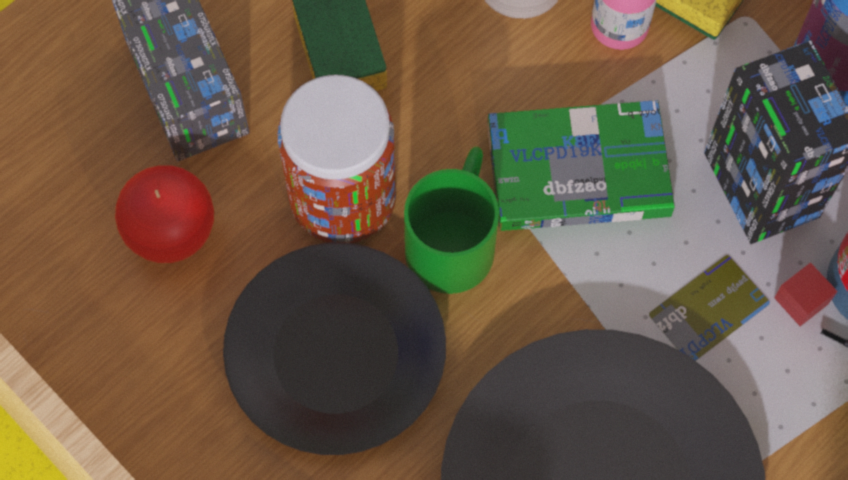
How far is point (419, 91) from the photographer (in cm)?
144.9

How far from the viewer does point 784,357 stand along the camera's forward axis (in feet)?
4.463

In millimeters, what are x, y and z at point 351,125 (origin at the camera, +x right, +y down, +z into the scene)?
(-55, -86, 1278)

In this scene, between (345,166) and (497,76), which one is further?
(497,76)

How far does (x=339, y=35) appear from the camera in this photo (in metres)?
1.426

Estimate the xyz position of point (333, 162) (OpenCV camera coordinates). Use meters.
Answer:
(-0.067, -0.058, 1.267)

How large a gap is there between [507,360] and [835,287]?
0.271m

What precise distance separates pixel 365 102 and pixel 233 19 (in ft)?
0.789

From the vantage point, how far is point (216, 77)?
1.368 metres

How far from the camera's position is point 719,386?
1326 mm

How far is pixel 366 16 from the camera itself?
1.432 meters

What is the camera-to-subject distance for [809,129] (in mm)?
1262

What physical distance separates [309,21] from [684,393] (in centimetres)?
43.9

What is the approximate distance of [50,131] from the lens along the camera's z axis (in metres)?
1.435

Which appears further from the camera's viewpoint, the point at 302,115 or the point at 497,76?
the point at 497,76

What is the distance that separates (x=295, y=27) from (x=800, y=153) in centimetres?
46.1
